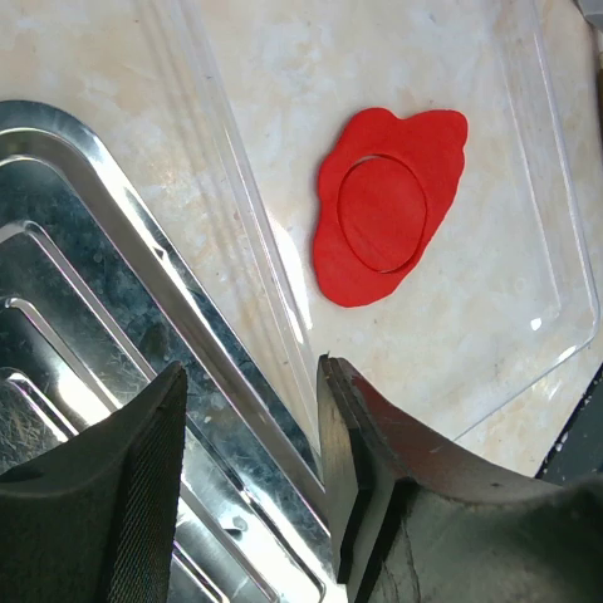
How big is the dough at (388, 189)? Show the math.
True size ≈ 10.6 cm
Edges: (380, 299), (395, 116)
Apparent size = √((395 − 380)² + (299 − 116)²) = 184 px
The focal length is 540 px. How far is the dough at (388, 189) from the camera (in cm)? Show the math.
Distance from the camera = focal length × true size / apparent size = 540 × 10.6 / 184 = 31.1 cm
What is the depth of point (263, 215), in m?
0.281
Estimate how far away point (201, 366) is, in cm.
26.7
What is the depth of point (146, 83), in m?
0.248
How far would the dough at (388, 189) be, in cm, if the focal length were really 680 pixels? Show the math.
Distance from the camera = focal length × true size / apparent size = 680 × 10.6 / 184 = 39.2 cm
